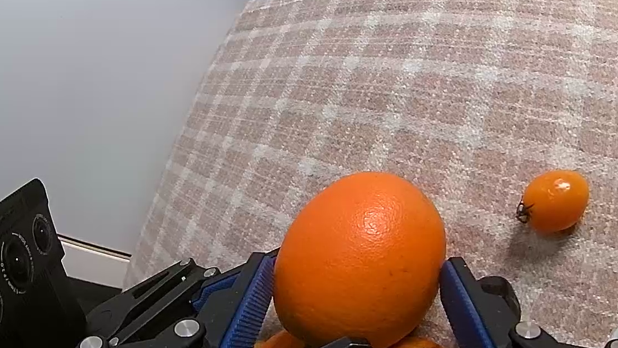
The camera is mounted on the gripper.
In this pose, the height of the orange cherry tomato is 20 millimetres.
